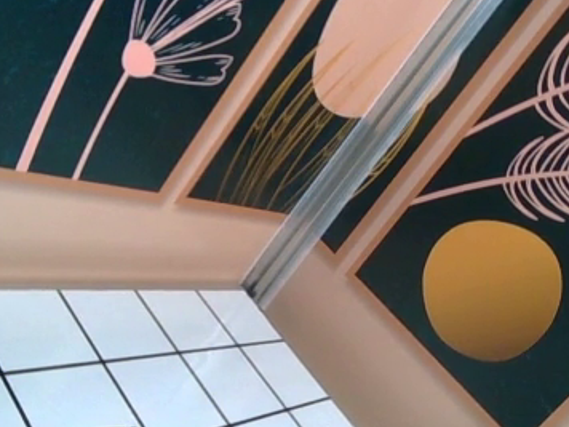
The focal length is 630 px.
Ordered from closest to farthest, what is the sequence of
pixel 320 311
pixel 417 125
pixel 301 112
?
pixel 301 112 < pixel 417 125 < pixel 320 311

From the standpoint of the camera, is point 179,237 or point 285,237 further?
point 285,237

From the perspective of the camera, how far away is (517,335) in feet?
2.464

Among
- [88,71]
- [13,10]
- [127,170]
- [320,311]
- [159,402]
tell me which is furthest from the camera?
[320,311]

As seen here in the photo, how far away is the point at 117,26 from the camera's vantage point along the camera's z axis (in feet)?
1.760

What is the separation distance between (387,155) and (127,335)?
1.392 feet

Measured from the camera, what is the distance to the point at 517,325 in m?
0.752

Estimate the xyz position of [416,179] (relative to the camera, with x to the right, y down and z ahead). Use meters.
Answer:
(0.179, -0.045, 0.847)

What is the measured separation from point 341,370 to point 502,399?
0.749ft

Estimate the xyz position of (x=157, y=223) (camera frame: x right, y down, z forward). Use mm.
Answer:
(-145, 11, 740)

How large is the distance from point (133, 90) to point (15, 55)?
11.5cm

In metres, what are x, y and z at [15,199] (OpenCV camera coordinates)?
(-0.242, -0.013, 0.589)

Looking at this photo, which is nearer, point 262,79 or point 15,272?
point 15,272

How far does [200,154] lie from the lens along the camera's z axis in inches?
27.84

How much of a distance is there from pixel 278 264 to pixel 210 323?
19.5 cm

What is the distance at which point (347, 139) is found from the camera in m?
0.871

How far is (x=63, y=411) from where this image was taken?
20.84 inches

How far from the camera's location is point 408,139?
0.859 meters

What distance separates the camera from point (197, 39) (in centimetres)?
59.6

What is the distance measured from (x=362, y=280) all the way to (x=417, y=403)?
182 mm

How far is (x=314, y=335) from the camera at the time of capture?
913 mm

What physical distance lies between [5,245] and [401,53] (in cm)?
51.9

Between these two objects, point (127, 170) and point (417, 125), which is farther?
point (417, 125)
